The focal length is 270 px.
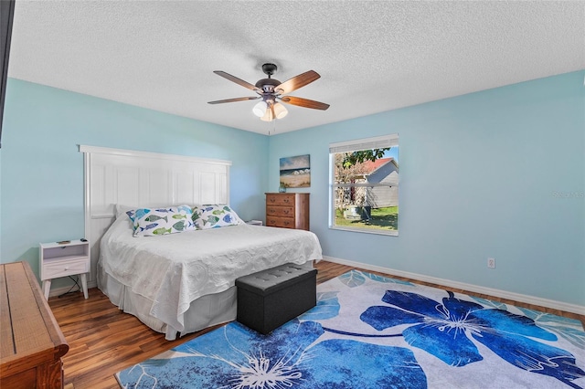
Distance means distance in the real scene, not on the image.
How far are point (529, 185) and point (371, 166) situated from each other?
1991 millimetres

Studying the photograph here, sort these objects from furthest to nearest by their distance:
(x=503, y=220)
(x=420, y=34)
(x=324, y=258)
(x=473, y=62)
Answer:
(x=324, y=258), (x=503, y=220), (x=473, y=62), (x=420, y=34)

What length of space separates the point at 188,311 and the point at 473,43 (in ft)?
10.7

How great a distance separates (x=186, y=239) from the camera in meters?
3.01

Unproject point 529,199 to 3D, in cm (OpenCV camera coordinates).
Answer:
(262, 6, 301)

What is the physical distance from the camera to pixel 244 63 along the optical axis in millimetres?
2557

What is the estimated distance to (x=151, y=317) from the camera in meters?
2.41

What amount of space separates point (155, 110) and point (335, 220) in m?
3.38

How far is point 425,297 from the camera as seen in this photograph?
314cm

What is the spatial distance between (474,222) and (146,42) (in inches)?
156

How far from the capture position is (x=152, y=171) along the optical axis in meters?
3.98

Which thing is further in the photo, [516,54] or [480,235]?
[480,235]

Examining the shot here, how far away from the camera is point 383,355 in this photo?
2.03 m

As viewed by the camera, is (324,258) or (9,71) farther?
(324,258)

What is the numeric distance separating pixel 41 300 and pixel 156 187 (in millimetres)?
3163

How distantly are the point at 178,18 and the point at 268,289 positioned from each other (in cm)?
218

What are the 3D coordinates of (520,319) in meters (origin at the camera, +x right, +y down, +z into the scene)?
(2.17, 1.19, 2.60)

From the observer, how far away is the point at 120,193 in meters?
3.66

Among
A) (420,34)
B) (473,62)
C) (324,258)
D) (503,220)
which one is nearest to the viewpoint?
(420,34)

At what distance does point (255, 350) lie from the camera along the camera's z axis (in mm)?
2117

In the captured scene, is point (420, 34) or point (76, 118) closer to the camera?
point (420, 34)

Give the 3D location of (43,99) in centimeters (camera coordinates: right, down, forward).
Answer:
(-283, -108, 310)

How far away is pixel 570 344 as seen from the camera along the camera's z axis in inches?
85.4
